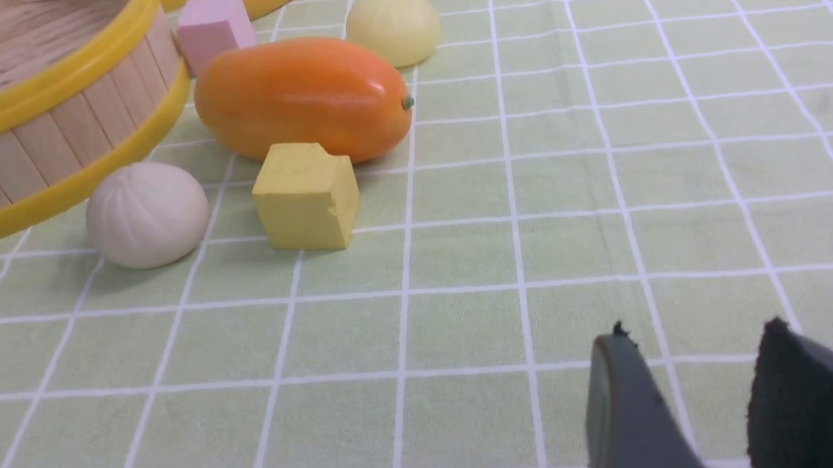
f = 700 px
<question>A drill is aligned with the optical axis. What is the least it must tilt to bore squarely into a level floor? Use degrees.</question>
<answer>45</answer>
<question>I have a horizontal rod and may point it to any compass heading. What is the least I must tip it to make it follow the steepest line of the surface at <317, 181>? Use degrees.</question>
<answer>1</answer>
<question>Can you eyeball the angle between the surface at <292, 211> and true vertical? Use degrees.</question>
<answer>3</answer>
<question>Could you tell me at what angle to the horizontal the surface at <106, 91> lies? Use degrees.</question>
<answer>90</answer>
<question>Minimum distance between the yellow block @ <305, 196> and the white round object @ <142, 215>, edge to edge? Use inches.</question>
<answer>1.3</answer>
